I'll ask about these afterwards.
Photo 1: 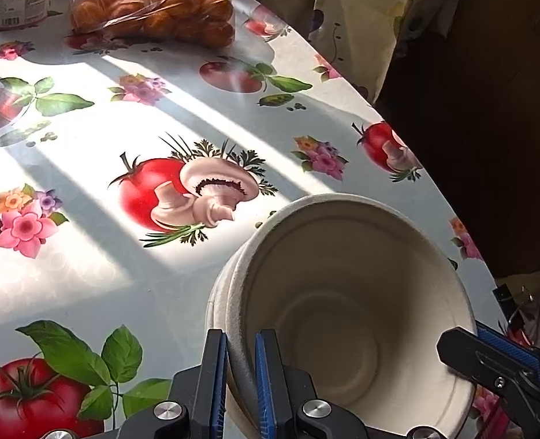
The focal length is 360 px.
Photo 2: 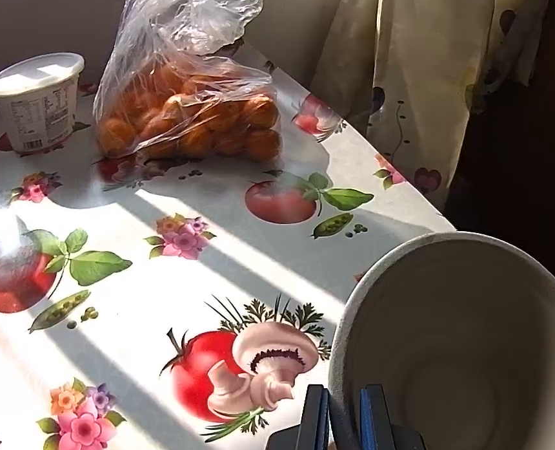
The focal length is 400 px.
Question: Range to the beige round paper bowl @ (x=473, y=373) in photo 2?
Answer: ~16.1cm.

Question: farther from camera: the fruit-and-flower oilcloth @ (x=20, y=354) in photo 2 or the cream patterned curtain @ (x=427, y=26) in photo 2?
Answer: The cream patterned curtain.

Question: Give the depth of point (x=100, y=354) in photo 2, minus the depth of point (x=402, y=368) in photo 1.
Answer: 6.8cm.

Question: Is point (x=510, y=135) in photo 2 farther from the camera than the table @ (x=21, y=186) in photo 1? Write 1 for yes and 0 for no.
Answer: 1

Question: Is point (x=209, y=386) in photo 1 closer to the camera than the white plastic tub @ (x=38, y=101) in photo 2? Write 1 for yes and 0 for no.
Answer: 1

